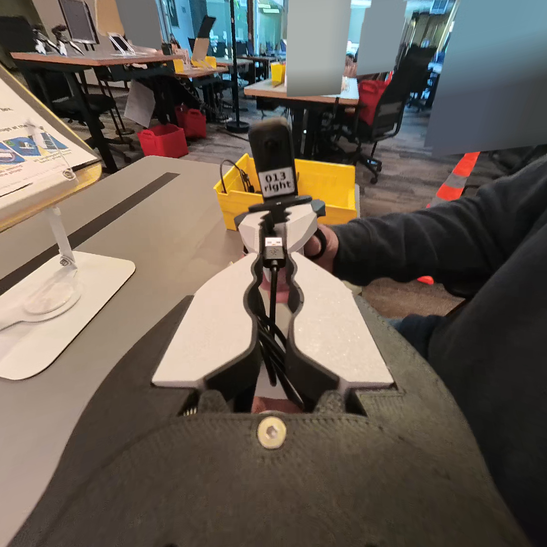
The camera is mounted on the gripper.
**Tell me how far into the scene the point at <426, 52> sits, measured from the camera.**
177.4 cm.

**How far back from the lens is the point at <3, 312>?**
34.8 cm.

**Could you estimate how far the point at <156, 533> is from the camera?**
3.7 cm.

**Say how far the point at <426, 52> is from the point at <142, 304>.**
264.5 cm.

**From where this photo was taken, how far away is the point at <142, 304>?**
37.7 cm.

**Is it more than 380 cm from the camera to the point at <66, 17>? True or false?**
False.

